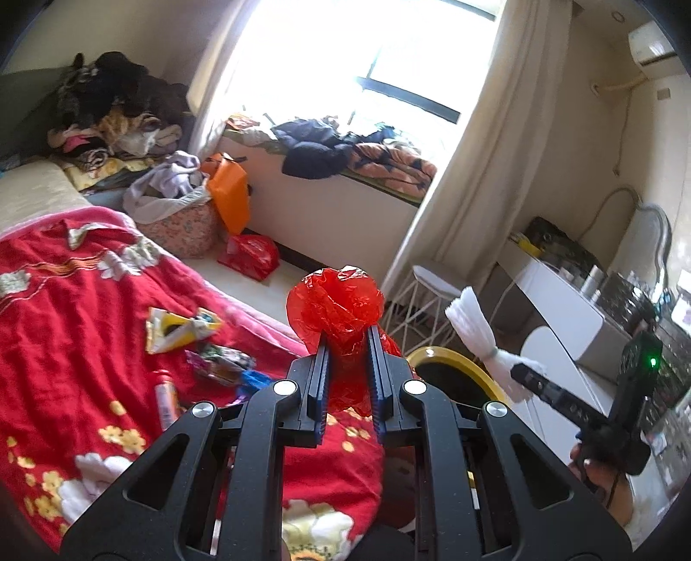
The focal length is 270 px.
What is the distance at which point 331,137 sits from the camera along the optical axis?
1.37 meters

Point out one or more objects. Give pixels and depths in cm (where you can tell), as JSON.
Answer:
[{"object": "crumpled red plastic bag", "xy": [337, 307], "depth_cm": 11.5}, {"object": "window ledge", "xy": [384, 188]}, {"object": "white desk", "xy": [562, 302], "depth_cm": 61.9}, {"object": "floral basket", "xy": [182, 225], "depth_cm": 115.8}, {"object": "red blanket", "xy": [65, 324]}, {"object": "small bottle", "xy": [166, 399], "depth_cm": 19.6}]

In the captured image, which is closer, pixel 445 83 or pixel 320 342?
pixel 320 342

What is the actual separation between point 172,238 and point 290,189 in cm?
73.9

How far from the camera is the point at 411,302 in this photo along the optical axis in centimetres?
116.1

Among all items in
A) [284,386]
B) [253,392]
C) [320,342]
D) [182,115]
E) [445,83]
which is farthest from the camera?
[445,83]

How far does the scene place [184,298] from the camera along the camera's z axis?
0.36m

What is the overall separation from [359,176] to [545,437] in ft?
4.64

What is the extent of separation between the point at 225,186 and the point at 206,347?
3.964 ft

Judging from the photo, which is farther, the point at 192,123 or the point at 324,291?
the point at 192,123

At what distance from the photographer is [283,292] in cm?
141.0

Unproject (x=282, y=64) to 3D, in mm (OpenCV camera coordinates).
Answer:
(-529, -1769, 1675)

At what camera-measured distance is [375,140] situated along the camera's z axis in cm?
138.2

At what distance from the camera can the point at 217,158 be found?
134.2cm

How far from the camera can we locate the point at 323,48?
66.78 inches

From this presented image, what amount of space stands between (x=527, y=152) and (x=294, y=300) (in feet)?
4.79

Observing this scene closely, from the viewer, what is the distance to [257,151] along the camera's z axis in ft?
4.85

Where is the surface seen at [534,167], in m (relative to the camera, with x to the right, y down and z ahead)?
(0.974, -0.558, 1.037)
